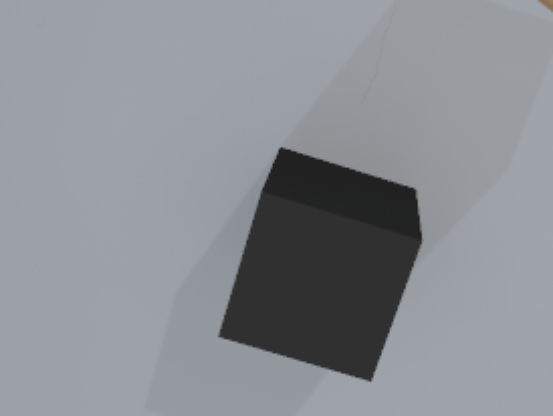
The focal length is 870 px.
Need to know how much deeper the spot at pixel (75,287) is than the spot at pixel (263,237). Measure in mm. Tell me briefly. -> The spot at pixel (75,287) sits 50 mm further back.
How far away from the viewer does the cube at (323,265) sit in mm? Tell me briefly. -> It's 189 mm away.
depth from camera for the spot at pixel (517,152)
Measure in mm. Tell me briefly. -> Depth: 212 mm.
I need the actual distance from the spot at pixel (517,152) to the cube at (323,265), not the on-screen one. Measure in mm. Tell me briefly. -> Around 61 mm, point to point.
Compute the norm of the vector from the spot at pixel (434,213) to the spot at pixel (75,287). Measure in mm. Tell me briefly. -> roughly 97 mm
